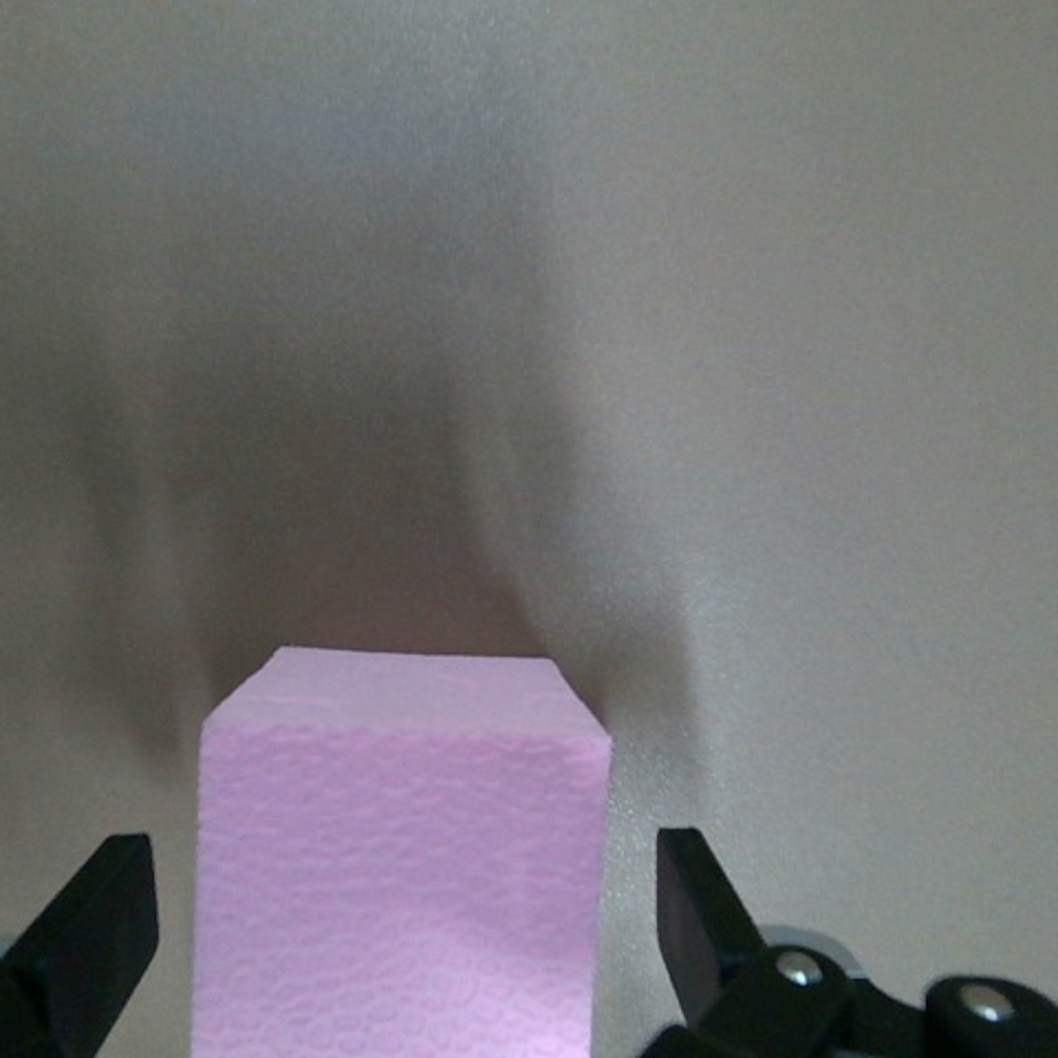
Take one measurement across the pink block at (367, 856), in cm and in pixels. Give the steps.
True size ~ 5.9 cm
Edges: (200, 851), (601, 864)
Size in pixels = sqrt((601 - 200)**2 + (864 - 851)**2) = 401 px
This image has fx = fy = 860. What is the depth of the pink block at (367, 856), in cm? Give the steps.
Distance from the camera = focal length * true size / size in pixels = 860 * 5.9 / 401 = 12.7 cm
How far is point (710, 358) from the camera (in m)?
0.182
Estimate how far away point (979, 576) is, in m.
0.185
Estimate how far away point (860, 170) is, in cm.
18.1
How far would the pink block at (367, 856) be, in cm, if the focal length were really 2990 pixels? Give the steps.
Distance from the camera = focal length * true size / size in pixels = 2990 * 5.9 / 401 = 44.0 cm
